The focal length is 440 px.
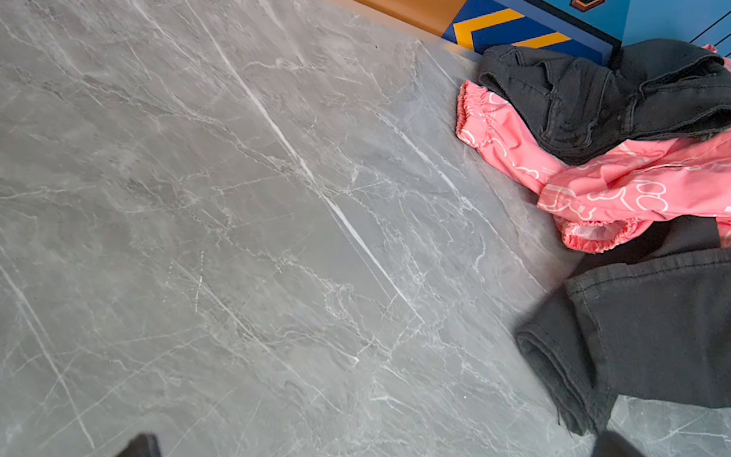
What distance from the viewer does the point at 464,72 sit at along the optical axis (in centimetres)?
53.2

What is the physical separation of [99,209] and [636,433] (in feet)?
1.656

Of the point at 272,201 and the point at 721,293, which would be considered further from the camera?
the point at 721,293

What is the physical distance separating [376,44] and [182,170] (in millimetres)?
258

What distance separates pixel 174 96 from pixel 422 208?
23.3cm

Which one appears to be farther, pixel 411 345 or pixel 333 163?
pixel 333 163

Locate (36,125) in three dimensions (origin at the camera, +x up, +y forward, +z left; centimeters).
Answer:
(6.6, 30.6, 22.3)

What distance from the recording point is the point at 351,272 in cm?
36.4

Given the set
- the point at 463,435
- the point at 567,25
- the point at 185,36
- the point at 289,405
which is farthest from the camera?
the point at 567,25

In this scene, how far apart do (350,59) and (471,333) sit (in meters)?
0.284

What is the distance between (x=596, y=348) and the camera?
1.361ft

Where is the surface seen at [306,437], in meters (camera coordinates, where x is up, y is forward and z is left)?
(-0.131, 0.305, 0.039)

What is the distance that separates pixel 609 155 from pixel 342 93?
11.34 inches

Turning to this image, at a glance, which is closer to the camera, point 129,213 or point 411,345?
point 129,213

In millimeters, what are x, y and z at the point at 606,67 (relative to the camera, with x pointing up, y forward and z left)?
(220, 618, -352)

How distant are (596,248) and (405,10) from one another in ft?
1.140

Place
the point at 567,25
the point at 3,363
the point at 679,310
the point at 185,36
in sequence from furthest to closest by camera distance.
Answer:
the point at 567,25, the point at 679,310, the point at 185,36, the point at 3,363

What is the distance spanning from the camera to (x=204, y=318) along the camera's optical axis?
305 millimetres

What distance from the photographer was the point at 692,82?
1.412 ft

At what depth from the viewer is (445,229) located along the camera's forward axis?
42.5 cm

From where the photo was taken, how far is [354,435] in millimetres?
318

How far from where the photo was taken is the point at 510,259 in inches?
17.55

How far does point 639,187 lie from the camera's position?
0.413 metres
